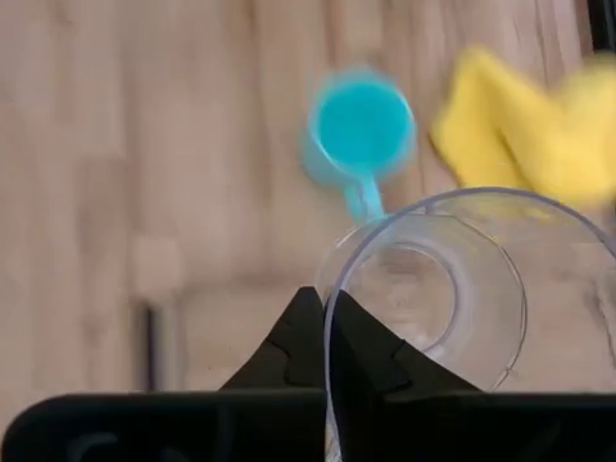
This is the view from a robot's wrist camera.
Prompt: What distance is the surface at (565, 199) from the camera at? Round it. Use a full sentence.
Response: In camera coordinates, the surface at (565, 199) has a depth of 44 cm.

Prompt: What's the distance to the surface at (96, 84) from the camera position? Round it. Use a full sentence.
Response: The surface at (96, 84) lies at roughly 40 cm from the camera.

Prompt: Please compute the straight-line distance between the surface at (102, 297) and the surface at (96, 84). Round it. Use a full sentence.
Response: Measured point to point, the surface at (102, 297) and the surface at (96, 84) are 21 cm apart.

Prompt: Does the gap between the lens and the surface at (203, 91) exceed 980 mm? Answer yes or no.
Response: no

